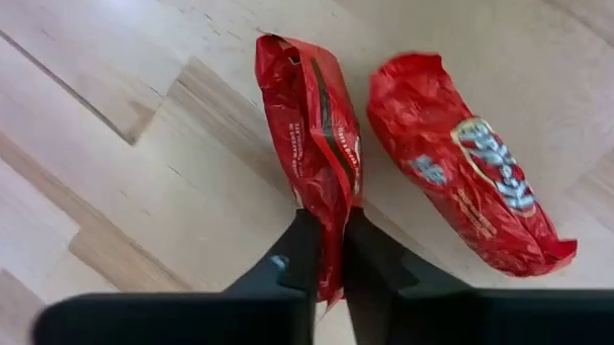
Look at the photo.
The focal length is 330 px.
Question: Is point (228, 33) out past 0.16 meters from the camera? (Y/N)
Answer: N.

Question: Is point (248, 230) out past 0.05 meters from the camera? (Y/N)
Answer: Y.

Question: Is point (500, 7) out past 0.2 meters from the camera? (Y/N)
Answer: N.

